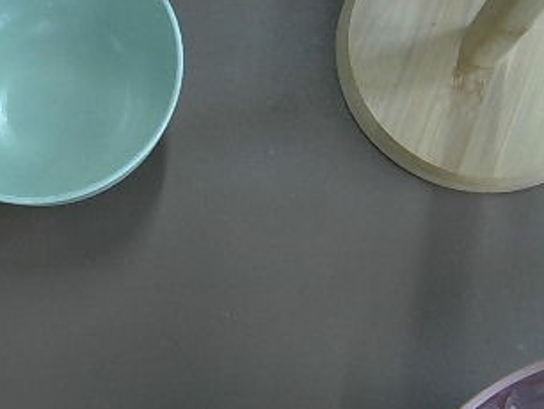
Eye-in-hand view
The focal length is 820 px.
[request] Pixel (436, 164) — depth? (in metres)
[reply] Roughly 0.425 metres from the viewpoint.
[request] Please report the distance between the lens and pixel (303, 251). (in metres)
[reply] Approximately 0.421 metres.
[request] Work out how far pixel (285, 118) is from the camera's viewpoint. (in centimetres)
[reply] Estimated at 43.8 centimetres.
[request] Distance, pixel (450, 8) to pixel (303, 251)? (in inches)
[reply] Roughly 5.9 inches in a straight line.
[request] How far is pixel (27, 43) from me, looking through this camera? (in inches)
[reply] 16.6 inches.
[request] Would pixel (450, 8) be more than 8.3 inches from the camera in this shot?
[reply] Yes.
